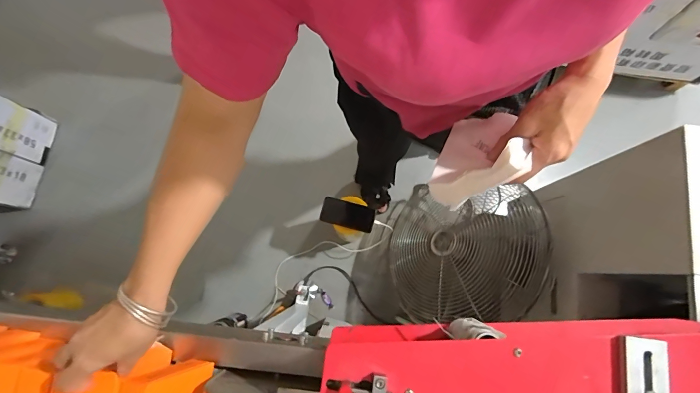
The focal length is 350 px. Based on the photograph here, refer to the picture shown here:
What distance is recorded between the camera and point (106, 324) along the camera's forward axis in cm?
36.0

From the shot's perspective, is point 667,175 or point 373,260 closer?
point 667,175

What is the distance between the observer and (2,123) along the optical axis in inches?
46.33

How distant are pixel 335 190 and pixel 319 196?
0.065 meters

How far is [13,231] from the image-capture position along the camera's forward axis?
4.205ft

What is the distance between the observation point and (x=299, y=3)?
189 millimetres

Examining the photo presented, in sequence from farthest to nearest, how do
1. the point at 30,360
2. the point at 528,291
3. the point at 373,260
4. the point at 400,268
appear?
the point at 373,260
the point at 400,268
the point at 528,291
the point at 30,360

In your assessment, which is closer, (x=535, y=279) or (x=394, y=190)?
(x=535, y=279)

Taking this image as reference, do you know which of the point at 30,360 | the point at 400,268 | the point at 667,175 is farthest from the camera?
the point at 400,268

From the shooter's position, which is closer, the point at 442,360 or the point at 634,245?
the point at 442,360

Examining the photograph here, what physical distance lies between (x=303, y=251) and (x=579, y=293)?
85.9 centimetres

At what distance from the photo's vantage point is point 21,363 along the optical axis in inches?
17.06

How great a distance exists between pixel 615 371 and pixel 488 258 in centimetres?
51.8

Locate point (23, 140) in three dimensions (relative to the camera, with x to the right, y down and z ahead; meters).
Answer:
(-1.181, -0.204, 1.252)

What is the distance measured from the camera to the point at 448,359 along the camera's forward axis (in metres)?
0.402

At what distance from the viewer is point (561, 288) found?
839 millimetres

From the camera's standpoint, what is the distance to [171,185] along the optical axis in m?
0.365

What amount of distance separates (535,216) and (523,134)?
2.056 ft

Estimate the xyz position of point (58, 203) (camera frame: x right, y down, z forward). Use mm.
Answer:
(-1152, 27, 1367)

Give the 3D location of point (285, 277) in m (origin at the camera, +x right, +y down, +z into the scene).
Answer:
(-0.237, 0.297, 1.271)

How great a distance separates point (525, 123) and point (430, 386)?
305 mm

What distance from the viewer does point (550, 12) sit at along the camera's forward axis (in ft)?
0.742

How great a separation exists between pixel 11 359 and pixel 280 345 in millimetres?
338
